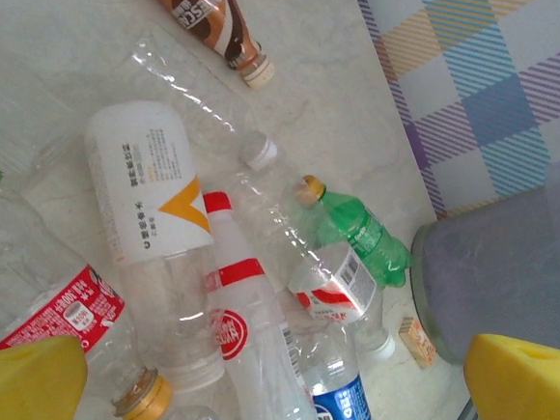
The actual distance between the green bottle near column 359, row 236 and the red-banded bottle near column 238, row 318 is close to 16 cm.
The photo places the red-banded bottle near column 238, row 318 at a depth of 27 cm.
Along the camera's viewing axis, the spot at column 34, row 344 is 8 cm out.
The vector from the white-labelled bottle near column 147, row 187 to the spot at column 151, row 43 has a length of 14 cm.
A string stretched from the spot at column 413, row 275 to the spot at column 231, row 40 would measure 38 cm.
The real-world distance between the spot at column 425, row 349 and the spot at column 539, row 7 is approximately 51 cm.
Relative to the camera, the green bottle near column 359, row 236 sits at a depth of 38 cm.
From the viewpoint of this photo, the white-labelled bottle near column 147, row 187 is 22 cm away.
